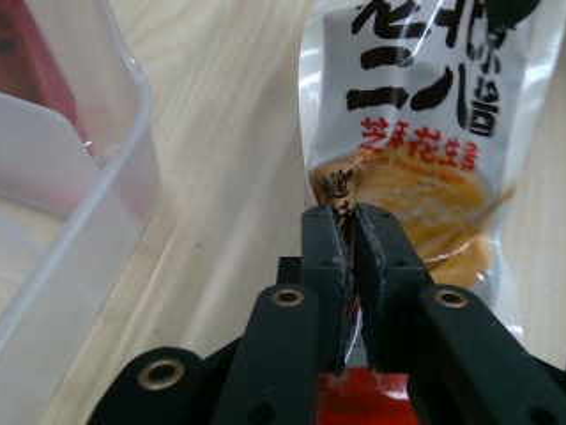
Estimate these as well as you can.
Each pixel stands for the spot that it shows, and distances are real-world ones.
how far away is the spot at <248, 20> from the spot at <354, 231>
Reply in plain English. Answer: The real-world distance between the spot at <354, 231> and the spot at <248, 20> is approximately 16.8 centimeters.
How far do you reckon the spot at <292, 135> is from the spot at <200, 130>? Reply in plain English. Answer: Going straight from the spot at <292, 135> to the spot at <200, 130> covers 4.1 centimeters.
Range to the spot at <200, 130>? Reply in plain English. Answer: Along the camera's viewing axis, the spot at <200, 130> is 17.4 centimeters out.
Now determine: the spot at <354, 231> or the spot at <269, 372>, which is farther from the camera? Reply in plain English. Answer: For the spot at <354, 231> versus the spot at <269, 372>, the deeper object is the spot at <354, 231>.
